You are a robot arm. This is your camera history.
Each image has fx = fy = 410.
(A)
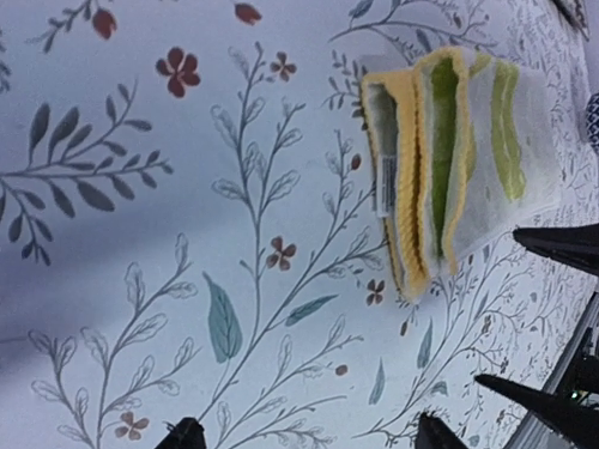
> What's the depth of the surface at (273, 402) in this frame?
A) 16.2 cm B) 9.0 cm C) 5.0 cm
A)
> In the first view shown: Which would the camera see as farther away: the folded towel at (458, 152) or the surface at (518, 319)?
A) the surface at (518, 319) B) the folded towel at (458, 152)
A)
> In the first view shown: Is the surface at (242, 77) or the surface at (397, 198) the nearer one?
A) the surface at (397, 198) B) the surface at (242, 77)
B)
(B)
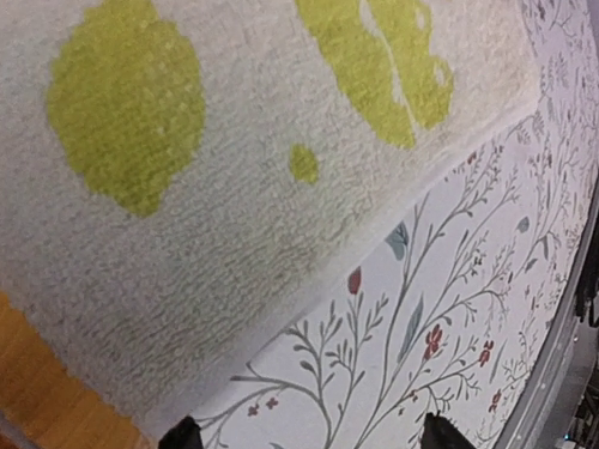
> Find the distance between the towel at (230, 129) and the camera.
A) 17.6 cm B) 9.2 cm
B)
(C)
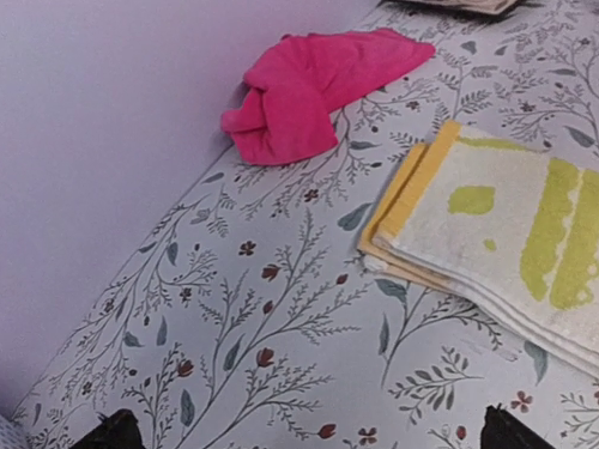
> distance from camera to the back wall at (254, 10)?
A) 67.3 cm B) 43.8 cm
B)
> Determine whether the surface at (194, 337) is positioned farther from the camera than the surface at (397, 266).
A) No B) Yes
B)
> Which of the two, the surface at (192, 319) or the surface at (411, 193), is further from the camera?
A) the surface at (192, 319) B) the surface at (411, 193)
A)
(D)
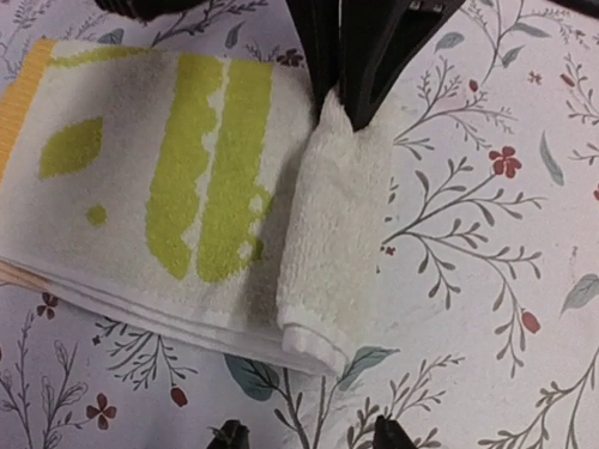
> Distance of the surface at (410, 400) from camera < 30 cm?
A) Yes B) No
A)
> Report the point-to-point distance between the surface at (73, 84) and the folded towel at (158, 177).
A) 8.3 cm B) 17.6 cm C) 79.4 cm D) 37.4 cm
A)
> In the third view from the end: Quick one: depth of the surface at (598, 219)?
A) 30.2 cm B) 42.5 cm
B)
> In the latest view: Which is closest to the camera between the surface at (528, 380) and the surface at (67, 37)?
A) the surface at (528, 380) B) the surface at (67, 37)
A)
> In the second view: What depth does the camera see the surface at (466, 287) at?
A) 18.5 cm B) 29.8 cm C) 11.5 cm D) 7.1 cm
A)
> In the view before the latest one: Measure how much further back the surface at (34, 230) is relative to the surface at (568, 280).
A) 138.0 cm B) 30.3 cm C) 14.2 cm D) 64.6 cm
C)
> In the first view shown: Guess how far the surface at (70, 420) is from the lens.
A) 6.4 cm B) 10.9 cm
B)
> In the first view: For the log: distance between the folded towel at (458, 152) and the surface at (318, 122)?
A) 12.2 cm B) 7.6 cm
B)
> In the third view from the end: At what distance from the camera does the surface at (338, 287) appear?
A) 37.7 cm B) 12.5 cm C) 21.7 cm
B)
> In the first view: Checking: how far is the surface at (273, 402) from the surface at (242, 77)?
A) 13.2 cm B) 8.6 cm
A)
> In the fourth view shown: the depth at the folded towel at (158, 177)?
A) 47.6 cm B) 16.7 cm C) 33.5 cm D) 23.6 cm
B)
